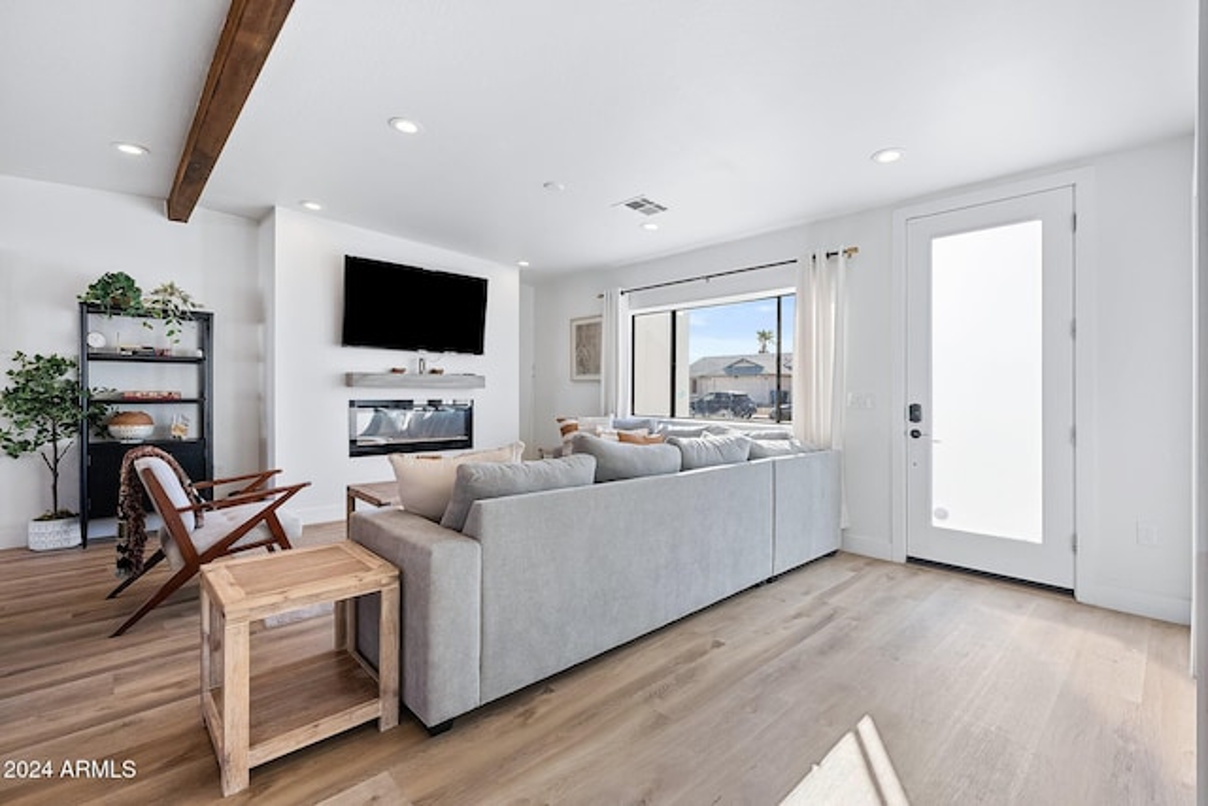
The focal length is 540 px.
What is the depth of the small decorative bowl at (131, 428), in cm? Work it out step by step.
Endpoints: (107, 426), (154, 426)
Physical size ≈ 34.6 cm
Size in the image = 154 - 107 = 47 px
Depth = focal length * physical size / size in the image = 540 * 34.6 / 47 = 397.5 cm
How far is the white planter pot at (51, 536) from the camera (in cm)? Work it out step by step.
Endpoints: (27, 536), (81, 532)
Physical size ≈ 37.3 cm
Size in the image = sqrt((81 - 27)^2 + (536 - 532)^2) = 54 px
Depth = focal length * physical size / size in the image = 540 * 37.3 / 54 = 373.0 cm
